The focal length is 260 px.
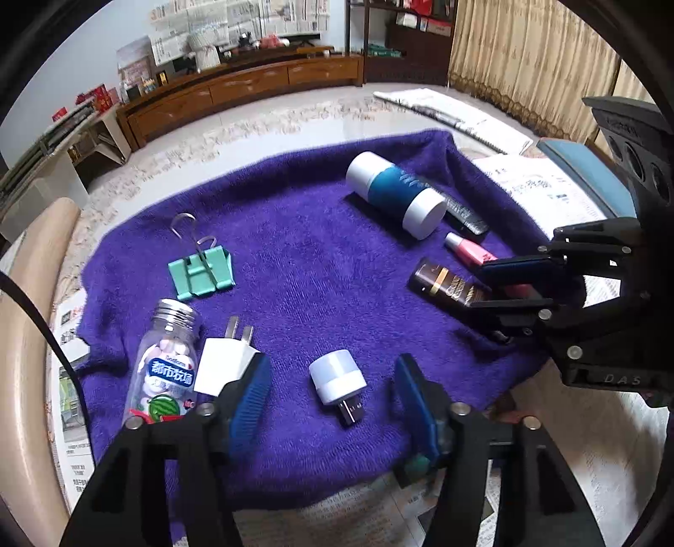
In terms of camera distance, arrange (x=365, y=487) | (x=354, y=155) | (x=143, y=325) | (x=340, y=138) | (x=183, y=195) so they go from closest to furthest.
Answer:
1. (x=365, y=487)
2. (x=143, y=325)
3. (x=183, y=195)
4. (x=354, y=155)
5. (x=340, y=138)

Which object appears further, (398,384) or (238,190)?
(238,190)

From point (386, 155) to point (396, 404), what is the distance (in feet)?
0.68

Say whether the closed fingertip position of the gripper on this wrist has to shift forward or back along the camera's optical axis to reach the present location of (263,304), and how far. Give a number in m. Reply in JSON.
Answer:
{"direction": "forward", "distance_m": 0.026}

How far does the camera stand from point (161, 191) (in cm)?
23.8

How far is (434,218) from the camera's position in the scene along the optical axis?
0.545ft

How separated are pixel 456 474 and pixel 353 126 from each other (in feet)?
1.21

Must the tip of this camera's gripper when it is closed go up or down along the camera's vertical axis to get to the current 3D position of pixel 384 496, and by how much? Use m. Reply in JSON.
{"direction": "down", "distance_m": 0.072}

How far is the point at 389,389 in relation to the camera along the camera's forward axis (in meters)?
0.13

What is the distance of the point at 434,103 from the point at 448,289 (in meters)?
0.44

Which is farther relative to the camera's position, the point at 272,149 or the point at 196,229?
the point at 272,149

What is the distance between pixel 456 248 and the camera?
6.69 inches

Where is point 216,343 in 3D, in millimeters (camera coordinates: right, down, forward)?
(-58, 25, 118)

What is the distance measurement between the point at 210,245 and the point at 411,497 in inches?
8.42

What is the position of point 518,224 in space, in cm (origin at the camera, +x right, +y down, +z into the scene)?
(15.1, -5.6, 16.6)

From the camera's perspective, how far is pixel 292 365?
13.8 cm

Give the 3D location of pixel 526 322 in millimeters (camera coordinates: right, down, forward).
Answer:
(97, 15, 103)

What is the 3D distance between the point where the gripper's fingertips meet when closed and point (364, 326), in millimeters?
30

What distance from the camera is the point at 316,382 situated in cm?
11.7

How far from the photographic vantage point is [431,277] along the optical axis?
152 mm

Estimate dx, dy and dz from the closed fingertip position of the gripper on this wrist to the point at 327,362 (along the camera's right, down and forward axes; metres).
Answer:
(-0.002, -0.003, -0.013)

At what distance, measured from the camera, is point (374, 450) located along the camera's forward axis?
3.44 inches

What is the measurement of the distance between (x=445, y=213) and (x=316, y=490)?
0.620 feet

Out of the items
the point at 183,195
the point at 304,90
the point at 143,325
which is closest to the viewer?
the point at 143,325

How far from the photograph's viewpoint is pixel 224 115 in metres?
1.34

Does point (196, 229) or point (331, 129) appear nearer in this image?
point (196, 229)

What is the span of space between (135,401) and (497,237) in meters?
0.27
